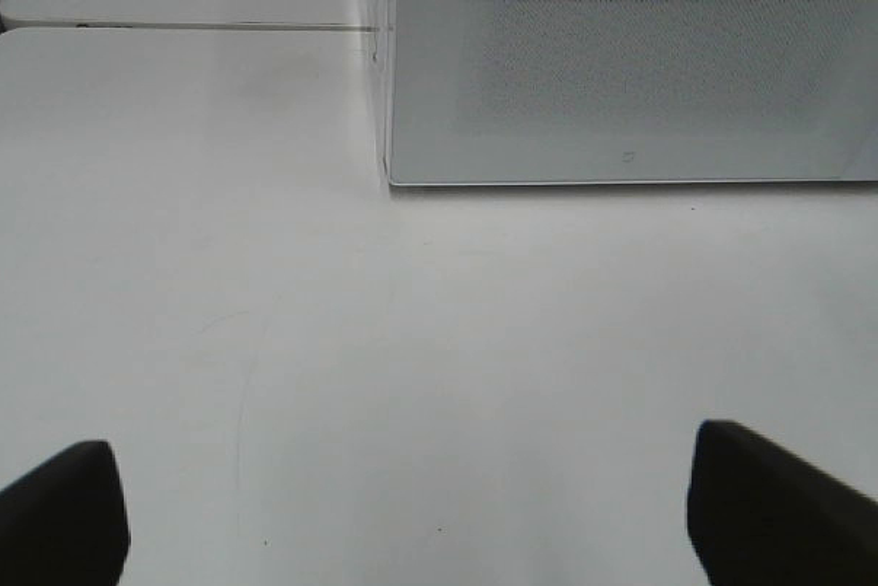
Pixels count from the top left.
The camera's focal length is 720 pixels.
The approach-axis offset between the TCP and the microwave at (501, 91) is 0.39 m.
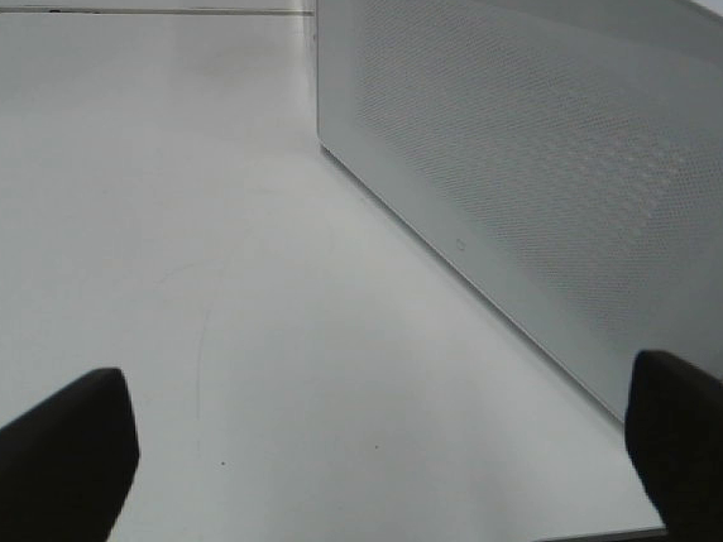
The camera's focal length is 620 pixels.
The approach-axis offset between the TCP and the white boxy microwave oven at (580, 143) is 0.21 m.
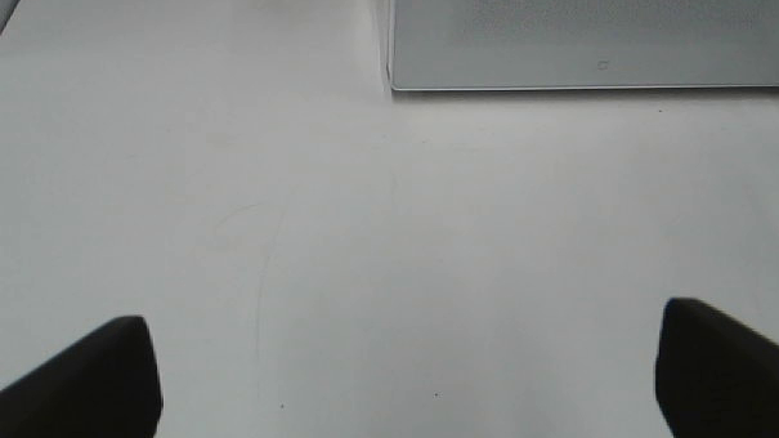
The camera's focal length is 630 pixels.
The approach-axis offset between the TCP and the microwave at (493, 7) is 0.39 m.
